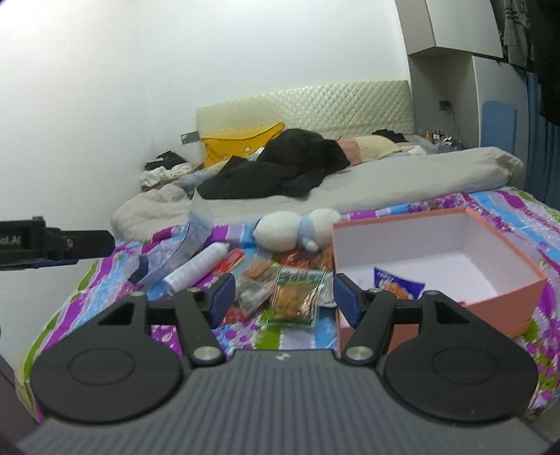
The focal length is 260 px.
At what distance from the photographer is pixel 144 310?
7.2cm

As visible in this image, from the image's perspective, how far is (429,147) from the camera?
1284 mm

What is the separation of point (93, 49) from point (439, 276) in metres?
2.185

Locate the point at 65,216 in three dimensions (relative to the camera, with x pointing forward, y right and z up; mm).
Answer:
(1035, -1175, 0)

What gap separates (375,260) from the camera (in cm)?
58.2

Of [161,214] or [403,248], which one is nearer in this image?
[403,248]

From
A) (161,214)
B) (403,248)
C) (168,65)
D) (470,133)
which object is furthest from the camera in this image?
(168,65)

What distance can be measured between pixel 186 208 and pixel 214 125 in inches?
51.21

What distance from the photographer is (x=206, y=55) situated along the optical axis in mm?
1865

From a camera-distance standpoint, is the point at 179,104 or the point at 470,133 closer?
the point at 470,133

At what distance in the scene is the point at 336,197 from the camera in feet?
2.845

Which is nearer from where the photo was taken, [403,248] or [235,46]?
[403,248]

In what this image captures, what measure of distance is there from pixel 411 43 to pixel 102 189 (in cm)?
256.0

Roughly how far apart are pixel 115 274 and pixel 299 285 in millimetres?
597

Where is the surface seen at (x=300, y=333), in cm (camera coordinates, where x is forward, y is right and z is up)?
(43.1, 2.9, -20.8)

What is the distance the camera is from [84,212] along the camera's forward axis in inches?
47.13

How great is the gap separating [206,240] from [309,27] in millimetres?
1992

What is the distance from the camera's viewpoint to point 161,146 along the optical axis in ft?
7.172

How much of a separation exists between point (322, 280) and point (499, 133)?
1.838 m

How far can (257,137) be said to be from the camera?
191.7 centimetres

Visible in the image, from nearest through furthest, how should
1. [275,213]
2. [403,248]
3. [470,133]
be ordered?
[403,248] → [275,213] → [470,133]

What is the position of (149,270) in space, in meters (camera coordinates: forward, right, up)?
(0.607, -0.353, -0.141)

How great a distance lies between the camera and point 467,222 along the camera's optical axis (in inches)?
19.78
